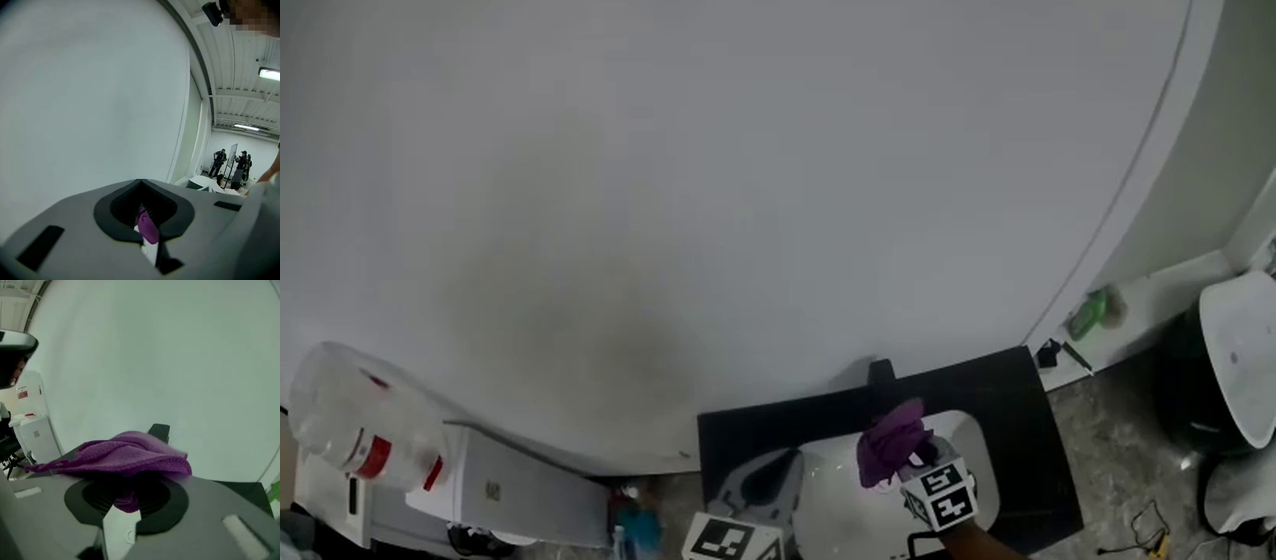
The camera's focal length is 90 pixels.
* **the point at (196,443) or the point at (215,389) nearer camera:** the point at (215,389)
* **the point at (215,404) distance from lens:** 190 millimeters
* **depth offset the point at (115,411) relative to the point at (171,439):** 54 millimeters
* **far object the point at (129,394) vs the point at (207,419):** the point at (129,394)
